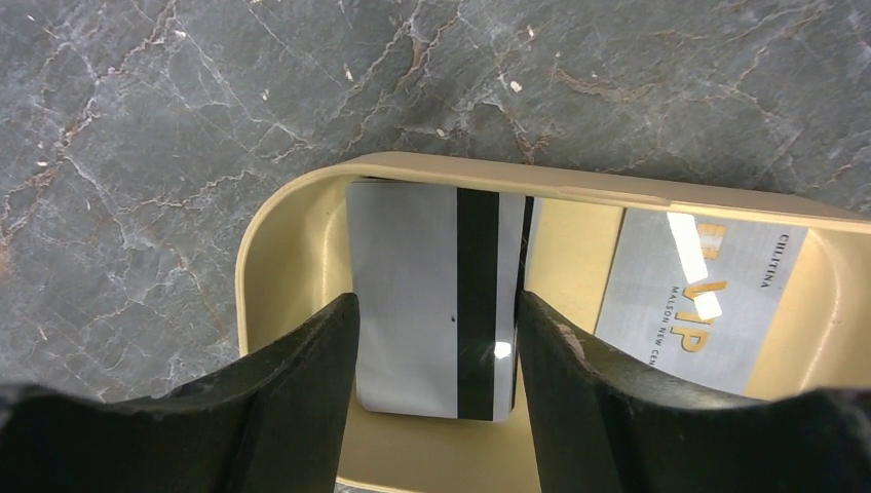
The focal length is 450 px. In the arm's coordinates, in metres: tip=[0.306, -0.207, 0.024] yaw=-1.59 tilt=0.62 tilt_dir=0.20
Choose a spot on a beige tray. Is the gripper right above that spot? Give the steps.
Beige tray: at (407, 454)
Where the gripper would land: (436, 303)
Gap right in the image ≈ -0.008 m
Gap up in the image ≈ -0.049 m
Image right, in the arm's axes = (cos(yaw), sin(yaw)) = (cos(-1.59), sin(-1.59)) = (-0.019, -1.000)
Image up, in the arm's axes = (-sin(yaw), cos(yaw)) = (1.000, -0.019)
Move = gap right * image right + gap up * image up = -0.008 * (-0.019, -1.000) + (-0.049) * (1.000, -0.019) = (-0.049, 0.009) m
Target = tip + move = (0.306, -0.207) + (-0.049, 0.009) = (0.257, -0.198) m
Length of the move = sqrt((-0.049)^2 + 0.009^2) = 0.050 m
Lined up (within 0.02 m)? 0.050 >= 0.02, so no
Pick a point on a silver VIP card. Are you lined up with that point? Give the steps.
Silver VIP card: at (699, 267)
Where the gripper would land: (436, 303)
Gap right in the image ≈ 0.084 m
Gap up in the image ≈ 0.014 m
Image right, in the arm's axes = (cos(yaw), sin(yaw)) = (cos(-1.59), sin(-1.59)) = (-0.019, -1.000)
Image up, in the arm's axes = (-sin(yaw), cos(yaw)) = (1.000, -0.019)
Move = gap right * image right + gap up * image up = 0.084 * (-0.019, -1.000) + 0.014 * (1.000, -0.019) = (0.012, -0.084) m
Target = tip + move = (0.306, -0.207) + (0.012, -0.084) = (0.318, -0.291) m
Length of the move = sqrt(0.012^2 + (-0.084)^2) = 0.085 m
Lined up (within 0.02 m)? 0.085 >= 0.02, so no
